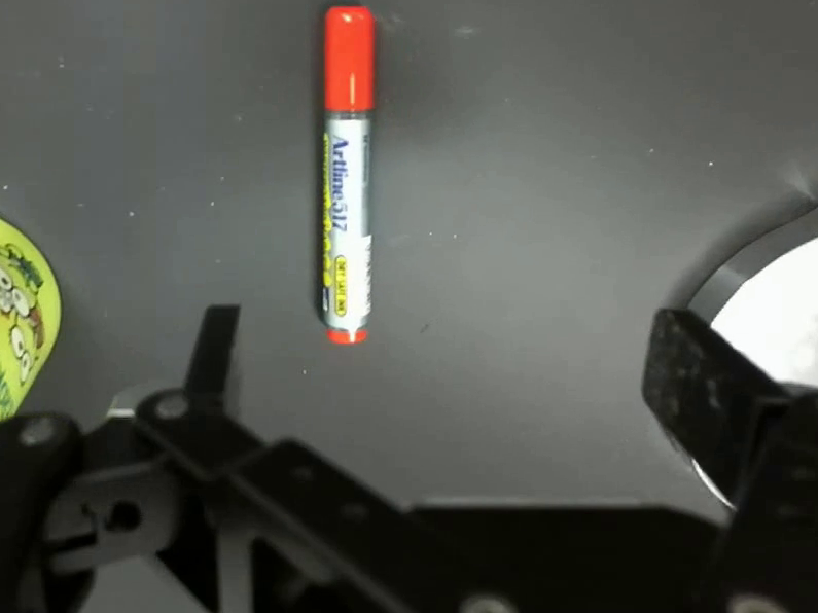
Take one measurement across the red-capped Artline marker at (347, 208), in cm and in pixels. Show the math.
Actual span ≈ 13.2 cm
Edges: (346, 343), (350, 6)
Apparent span = √((350 - 346)² + (343 - 6)²) = 337 px
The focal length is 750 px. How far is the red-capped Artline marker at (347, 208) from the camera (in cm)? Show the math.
Depth = focal length · actual span / apparent span = 750 · 13.2 / 337 = 29.4 cm
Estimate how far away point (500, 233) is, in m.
0.314
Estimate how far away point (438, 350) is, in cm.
32.9
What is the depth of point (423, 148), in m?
0.301
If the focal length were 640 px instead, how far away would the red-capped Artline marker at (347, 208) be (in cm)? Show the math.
Depth = focal length · actual span / apparent span = 640 · 13.2 / 337 = 25.1 cm
